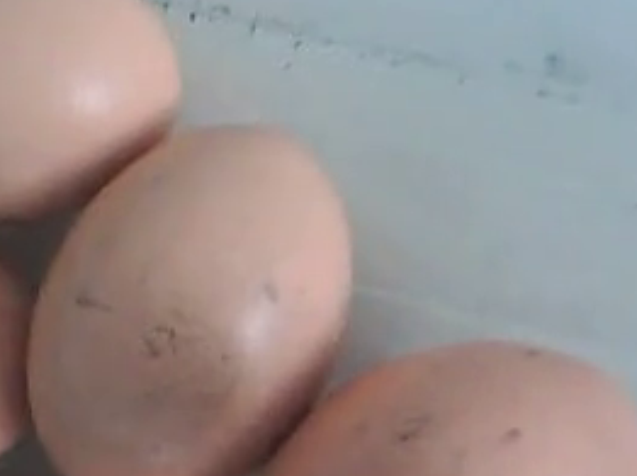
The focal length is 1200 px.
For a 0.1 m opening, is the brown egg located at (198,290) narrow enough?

yep

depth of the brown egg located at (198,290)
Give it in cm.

15.2 cm

